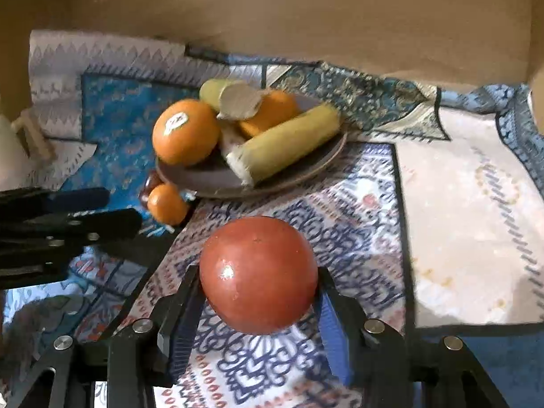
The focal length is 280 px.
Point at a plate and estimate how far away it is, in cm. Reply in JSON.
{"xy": [210, 178], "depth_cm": 24.7}
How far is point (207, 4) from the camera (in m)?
0.312
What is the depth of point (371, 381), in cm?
5.4
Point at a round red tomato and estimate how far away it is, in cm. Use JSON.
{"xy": [257, 266], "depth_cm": 9.1}
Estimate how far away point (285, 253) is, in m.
0.094
